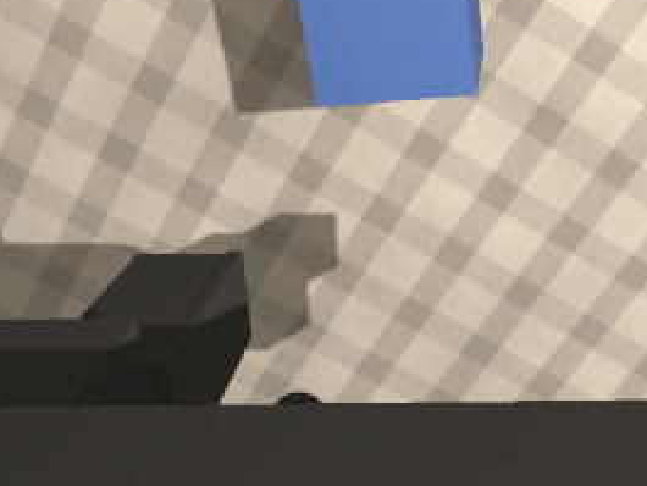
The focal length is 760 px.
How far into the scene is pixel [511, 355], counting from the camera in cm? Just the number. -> 30.0
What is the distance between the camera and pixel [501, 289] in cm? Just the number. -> 28.7
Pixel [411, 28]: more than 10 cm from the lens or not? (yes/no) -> Yes
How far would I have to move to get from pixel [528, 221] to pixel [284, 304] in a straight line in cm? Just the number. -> 10.1
